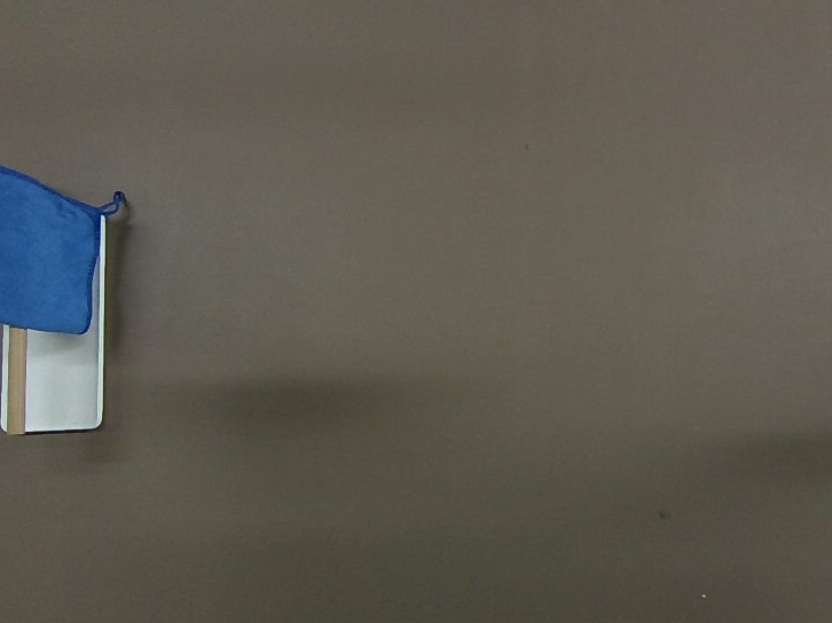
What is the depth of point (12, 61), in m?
0.889
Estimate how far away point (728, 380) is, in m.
0.850
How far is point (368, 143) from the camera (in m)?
0.879
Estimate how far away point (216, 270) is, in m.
0.859
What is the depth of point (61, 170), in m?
0.877
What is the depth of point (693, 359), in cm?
84.9
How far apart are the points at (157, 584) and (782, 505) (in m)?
0.660
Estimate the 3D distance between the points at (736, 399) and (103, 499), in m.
0.685
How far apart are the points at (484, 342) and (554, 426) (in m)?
0.117
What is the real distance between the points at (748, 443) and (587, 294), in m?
0.236
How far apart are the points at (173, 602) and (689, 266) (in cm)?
65.2
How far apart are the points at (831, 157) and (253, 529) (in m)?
0.752
